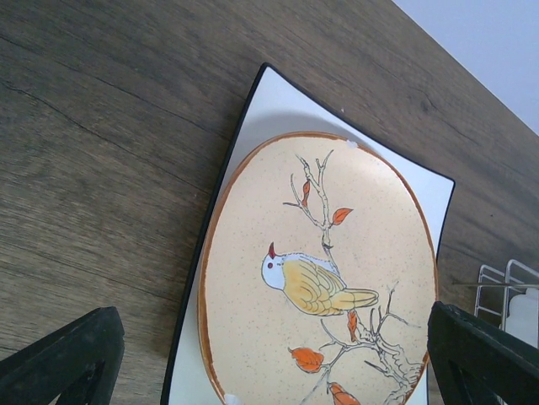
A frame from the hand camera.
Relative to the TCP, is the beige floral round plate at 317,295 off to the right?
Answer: yes
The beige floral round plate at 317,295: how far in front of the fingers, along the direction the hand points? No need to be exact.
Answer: 10 cm
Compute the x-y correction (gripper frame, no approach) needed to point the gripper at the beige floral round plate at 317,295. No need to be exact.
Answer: right 3 cm, then down 8 cm
